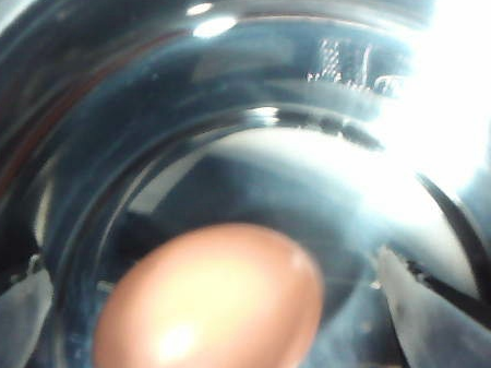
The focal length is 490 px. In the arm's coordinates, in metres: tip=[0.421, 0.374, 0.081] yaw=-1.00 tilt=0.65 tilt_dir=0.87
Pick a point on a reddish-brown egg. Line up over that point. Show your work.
Reddish-brown egg: at (208, 317)
Where the gripper would land: (219, 270)
Offset right in the picture ≈ 0.004 m
Offset up in the picture ≈ -0.011 m
Picture right, in the arm's axes = (cos(yaw), sin(yaw)) = (cos(-1.00), sin(-1.00)) = (0.540, -0.841)
Picture up, in the arm's axes = (-sin(yaw), cos(yaw)) = (0.841, 0.540)
Move = offset right · picture right + offset up · picture up = 0.004 · (0.540, -0.841) + (-0.011) · (0.841, 0.540) = (-0.007, -0.009) m
Target = tip + move = (0.421, 0.374) + (-0.007, -0.009) = (0.414, 0.365) m
Length of the move = √((-0.007)² + (-0.009)²) = 0.011 m
Lined up before moving (within 0.02 m)? 0.011 < 0.02, so yes
